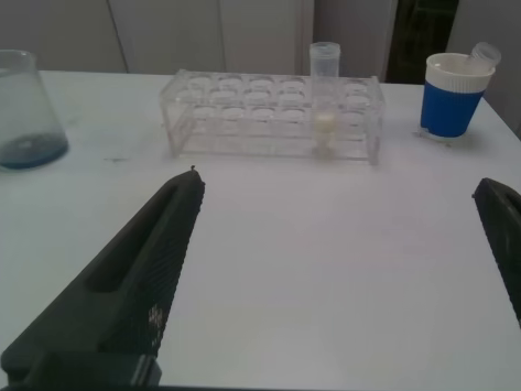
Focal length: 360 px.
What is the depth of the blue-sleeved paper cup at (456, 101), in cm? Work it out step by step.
Real size ≈ 10.4 cm
Opposite edges: (452, 138), (462, 54)
Size in pixels = √((462 - 452)² + (138 - 54)²) = 85 px
Depth = focal length × real size / size in pixels = 360 × 10.4 / 85 = 44.0 cm
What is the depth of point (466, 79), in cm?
39.5
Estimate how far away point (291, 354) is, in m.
0.24
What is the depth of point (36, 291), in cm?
26.9
